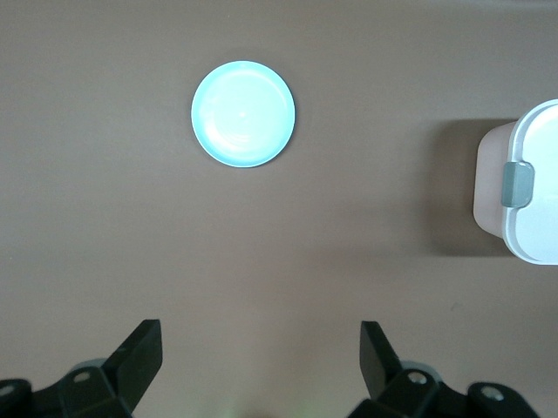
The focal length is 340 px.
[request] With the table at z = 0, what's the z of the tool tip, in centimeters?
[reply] 48 cm
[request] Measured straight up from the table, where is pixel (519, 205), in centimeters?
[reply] 16 cm
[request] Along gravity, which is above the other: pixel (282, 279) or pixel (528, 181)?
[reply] Pixel (528, 181)
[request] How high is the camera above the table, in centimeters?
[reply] 64 cm
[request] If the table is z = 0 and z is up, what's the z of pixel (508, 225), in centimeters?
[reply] 15 cm
